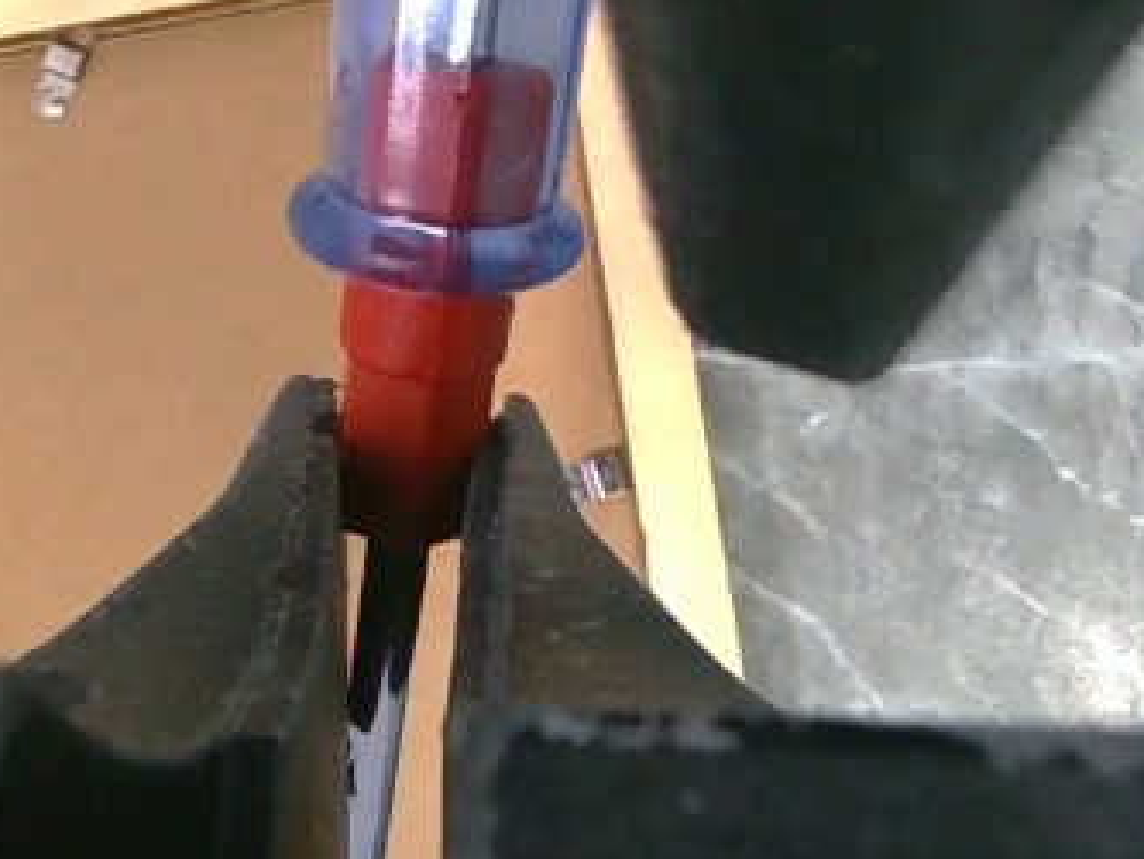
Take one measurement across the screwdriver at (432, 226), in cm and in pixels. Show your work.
True size ≈ 2.3 cm
Endpoints: (289, 222), (581, 231)
Size in the image = √((581 − 289)² + (231 − 222)²) = 292 px
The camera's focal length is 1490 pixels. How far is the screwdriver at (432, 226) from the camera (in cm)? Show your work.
Distance from the camera = focal length × true size ÷ size in the image = 1490 × 2.3 ÷ 292 = 11.7 cm
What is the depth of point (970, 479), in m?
0.289
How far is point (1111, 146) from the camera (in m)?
0.292
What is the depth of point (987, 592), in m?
0.287
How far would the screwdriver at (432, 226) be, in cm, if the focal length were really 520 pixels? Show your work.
Distance from the camera = focal length × true size ÷ size in the image = 520 × 2.3 ÷ 292 = 4.1 cm
